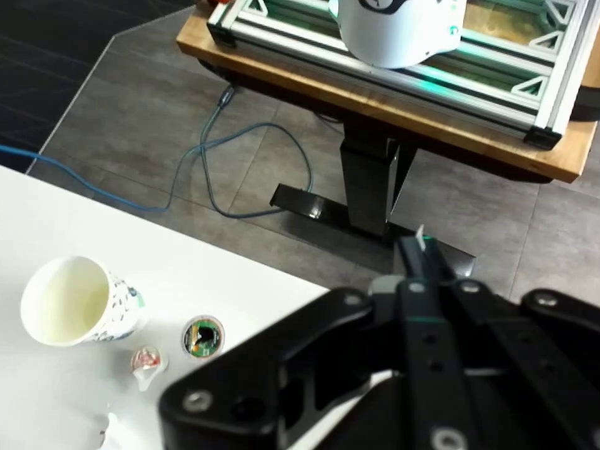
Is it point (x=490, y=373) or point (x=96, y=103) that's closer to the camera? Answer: Point (x=490, y=373).
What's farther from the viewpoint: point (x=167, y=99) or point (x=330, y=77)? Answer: Point (x=167, y=99).
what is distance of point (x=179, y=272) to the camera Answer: Approx. 0.566 m.
